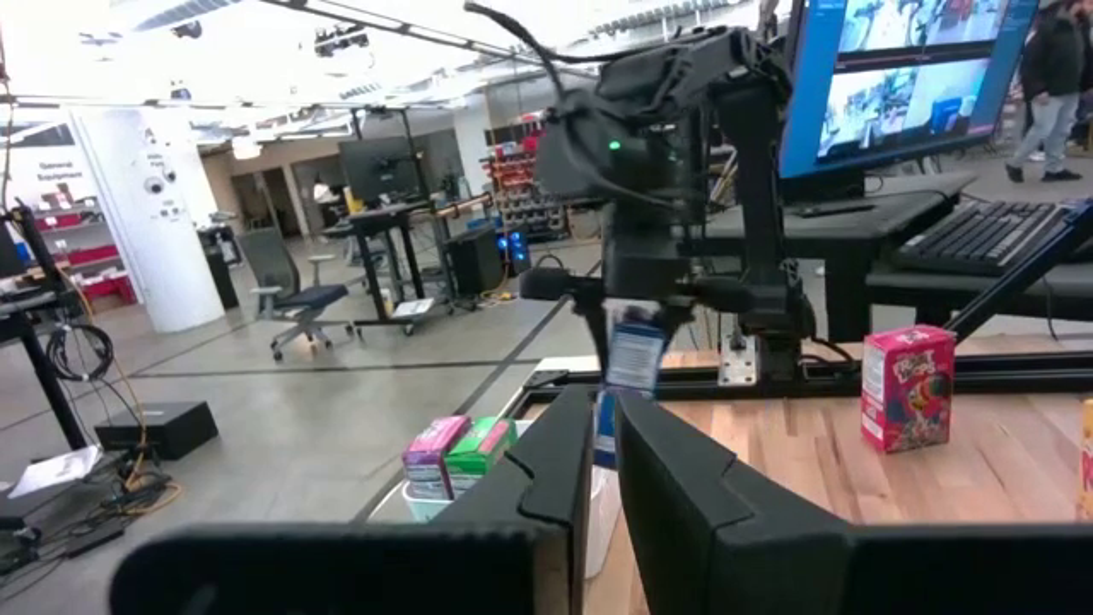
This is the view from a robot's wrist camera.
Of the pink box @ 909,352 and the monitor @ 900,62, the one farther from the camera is the monitor.
